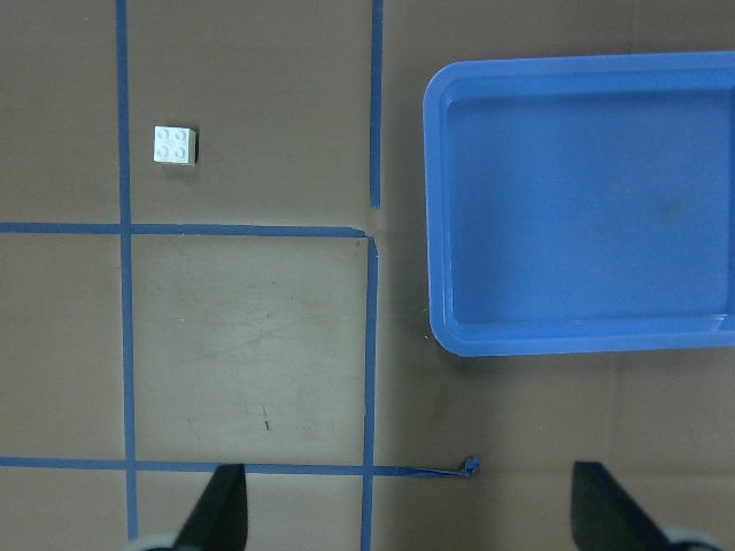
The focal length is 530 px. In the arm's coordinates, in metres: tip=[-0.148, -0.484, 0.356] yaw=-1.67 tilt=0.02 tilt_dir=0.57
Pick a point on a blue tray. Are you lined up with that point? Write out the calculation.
Blue tray: at (580, 223)
Going straight down, the gripper lands at: (388, 302)
Error right in the image ~ 0.184 m
Error up in the image ~ 0.077 m
Image right, in the arm's axes = (cos(yaw), sin(yaw)) = (cos(-1.67), sin(-1.67)) = (-0.099, -0.995)
Image up, in the arm's axes = (-sin(yaw), cos(yaw)) = (0.995, -0.099)
Move = error right * image right + error up * image up = 0.184 * (-0.099, -0.995) + 0.077 * (0.995, -0.099) = (0.058, -0.191) m
Target = tip + move = (-0.148, -0.484) + (0.058, -0.191) = (-0.090, -0.675) m
Distance to move = sqrt(0.058**2 + (-0.191)**2) = 0.200 m
Lined up (within 0.02 m)? 0.200 >= 0.02, so no
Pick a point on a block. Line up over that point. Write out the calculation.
Block: at (175, 144)
Going straight down, the gripper lands at: (388, 302)
Error right in the image ~ -0.198 m
Error up in the image ~ 0.153 m
Image right, in the arm's axes = (cos(yaw), sin(yaw)) = (cos(-1.67), sin(-1.67)) = (-0.099, -0.995)
Image up, in the arm's axes = (-sin(yaw), cos(yaw)) = (0.995, -0.099)
Move = error right * image right + error up * image up = -0.198 * (-0.099, -0.995) + 0.153 * (0.995, -0.099) = (0.172, 0.182) m
Target = tip + move = (-0.148, -0.484) + (0.172, 0.182) = (0.024, -0.302) m
Distance to move = sqrt(0.172**2 + 0.182**2) = 0.250 m
Lined up before moving (within 0.02 m)? 0.250 >= 0.02, so no
